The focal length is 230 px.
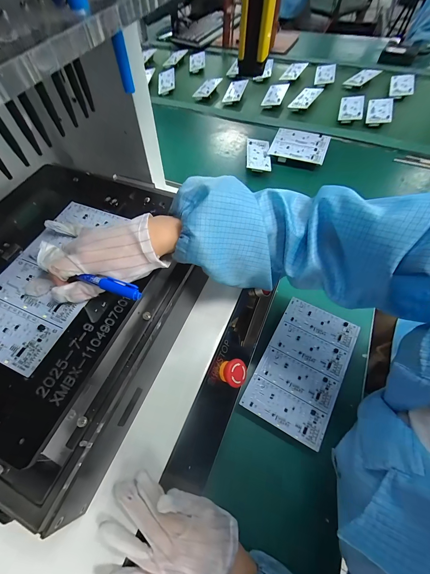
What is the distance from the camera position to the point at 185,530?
8.37 inches

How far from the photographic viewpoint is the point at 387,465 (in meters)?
0.192

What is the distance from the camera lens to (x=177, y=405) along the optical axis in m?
0.295

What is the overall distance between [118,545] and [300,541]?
233mm

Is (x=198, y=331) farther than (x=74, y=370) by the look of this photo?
Yes

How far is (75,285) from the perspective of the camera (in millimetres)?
245

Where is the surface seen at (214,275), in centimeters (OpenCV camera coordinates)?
(-0.2, -0.9, 26.9)

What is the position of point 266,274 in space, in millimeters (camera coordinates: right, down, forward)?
(60, -11, 292)

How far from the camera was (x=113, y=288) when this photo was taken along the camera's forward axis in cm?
23.2

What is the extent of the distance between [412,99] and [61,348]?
130.2cm

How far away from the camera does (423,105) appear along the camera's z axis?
96.7 centimetres

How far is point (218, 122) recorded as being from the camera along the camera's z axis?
2.399ft

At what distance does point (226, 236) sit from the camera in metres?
0.256

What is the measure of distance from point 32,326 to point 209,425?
24.7 cm

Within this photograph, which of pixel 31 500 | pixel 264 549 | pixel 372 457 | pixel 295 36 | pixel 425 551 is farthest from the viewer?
pixel 295 36

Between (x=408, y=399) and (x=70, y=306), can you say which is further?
(x=70, y=306)

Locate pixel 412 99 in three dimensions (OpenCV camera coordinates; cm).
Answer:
(67.2, -62.8, 94.9)

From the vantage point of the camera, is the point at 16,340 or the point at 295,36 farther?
the point at 295,36

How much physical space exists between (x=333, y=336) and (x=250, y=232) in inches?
10.83

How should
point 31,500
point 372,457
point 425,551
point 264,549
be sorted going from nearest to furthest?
point 425,551 < point 31,500 < point 372,457 < point 264,549

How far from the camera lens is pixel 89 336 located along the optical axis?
0.232m

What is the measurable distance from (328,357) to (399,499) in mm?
243

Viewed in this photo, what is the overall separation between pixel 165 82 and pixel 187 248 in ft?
2.577
